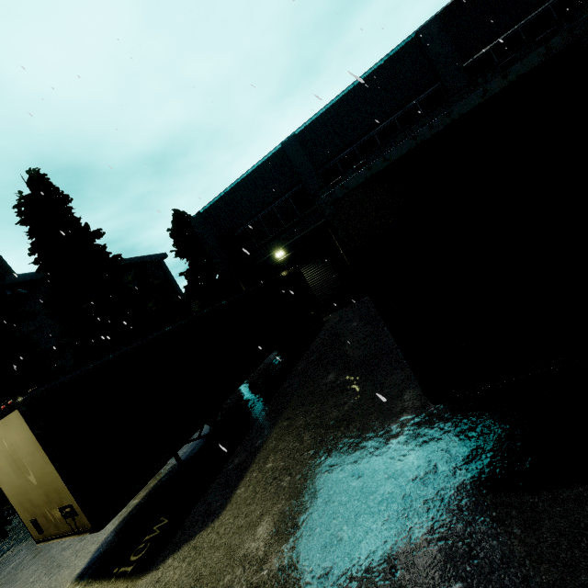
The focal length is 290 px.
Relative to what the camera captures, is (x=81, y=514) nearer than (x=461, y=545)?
No

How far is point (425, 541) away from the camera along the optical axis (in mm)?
3020

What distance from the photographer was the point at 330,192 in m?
2.96

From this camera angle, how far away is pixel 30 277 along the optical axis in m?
27.3

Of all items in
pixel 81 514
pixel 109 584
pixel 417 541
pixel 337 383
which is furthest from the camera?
pixel 337 383

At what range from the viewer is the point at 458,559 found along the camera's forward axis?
8.94ft

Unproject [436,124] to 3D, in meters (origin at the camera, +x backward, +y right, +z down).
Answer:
(-2.54, 1.23, -1.46)

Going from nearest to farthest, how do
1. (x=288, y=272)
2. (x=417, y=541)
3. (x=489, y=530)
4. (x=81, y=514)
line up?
(x=489, y=530) → (x=417, y=541) → (x=81, y=514) → (x=288, y=272)

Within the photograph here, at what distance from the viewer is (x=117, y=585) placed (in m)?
5.01

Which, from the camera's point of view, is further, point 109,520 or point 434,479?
point 109,520

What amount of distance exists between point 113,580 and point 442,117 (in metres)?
8.40

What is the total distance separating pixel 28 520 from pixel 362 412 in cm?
663

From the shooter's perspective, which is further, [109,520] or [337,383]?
[337,383]

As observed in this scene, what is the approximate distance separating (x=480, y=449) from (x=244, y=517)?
3.80m

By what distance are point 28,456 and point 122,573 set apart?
2.68m

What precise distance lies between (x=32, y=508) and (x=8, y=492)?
65 centimetres

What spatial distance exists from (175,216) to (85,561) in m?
20.7

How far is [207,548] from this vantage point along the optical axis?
4.68 meters

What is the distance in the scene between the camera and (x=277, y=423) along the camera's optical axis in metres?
7.62

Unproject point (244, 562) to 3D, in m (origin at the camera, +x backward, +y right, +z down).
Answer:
(-4.01, -0.67, 3.67)

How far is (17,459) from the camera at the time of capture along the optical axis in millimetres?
5047

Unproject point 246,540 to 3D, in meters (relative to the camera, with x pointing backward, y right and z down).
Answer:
(-4.37, -0.70, 3.67)

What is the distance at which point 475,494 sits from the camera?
10.5 feet
